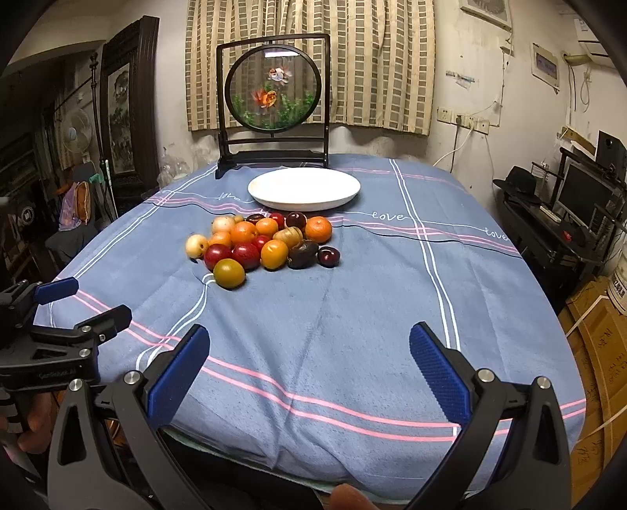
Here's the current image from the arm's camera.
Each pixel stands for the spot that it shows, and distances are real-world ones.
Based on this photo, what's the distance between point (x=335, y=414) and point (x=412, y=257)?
Looks like 10.4 inches.
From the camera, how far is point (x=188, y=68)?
The camera is 40.3 inches from point (x=188, y=68).
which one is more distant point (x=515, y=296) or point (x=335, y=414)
Probably point (x=515, y=296).
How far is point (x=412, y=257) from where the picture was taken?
Looks like 13.8 inches.
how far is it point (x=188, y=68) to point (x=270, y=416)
Estimated: 68.0 inches.
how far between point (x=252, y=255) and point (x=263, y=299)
Looks like 2.8 inches.
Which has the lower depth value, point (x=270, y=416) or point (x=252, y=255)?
Should be point (x=270, y=416).
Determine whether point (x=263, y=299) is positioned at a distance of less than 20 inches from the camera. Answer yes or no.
yes
